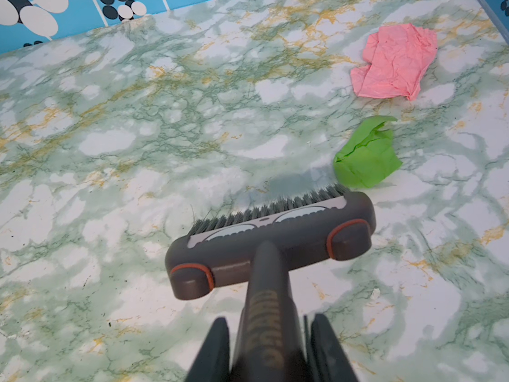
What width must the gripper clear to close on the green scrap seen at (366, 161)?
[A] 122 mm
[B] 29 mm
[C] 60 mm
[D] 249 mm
[C]
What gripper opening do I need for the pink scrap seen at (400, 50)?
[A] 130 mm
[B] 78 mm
[B]
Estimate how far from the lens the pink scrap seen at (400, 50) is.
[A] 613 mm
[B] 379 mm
[B]
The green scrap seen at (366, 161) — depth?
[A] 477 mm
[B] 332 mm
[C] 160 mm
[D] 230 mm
[B]
